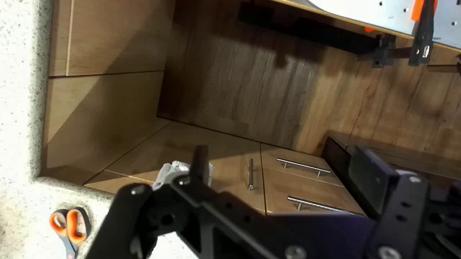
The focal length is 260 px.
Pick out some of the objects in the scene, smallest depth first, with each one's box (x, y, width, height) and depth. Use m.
1. orange handled scissors: [49, 207, 42, 52]; 0.508 m
2. wooden cabinet: [50, 0, 125, 76]; 0.596 m
3. wooden cabinet: [41, 72, 128, 113]; 0.686 m
4. wooden cabinet: [261, 144, 102, 69]; 0.830 m
5. wooden cabinet: [107, 122, 158, 91]; 0.963 m

